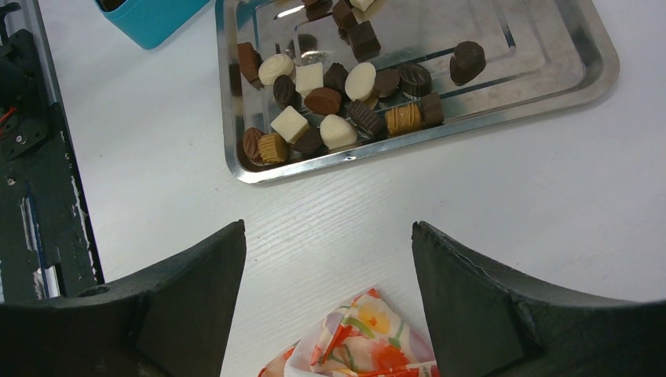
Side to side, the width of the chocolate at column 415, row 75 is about 2.7 cm.
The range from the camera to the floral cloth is 25.8 cm.
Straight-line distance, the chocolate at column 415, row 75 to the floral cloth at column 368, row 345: 23.1 cm.
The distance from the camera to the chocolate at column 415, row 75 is 30.4 cm.
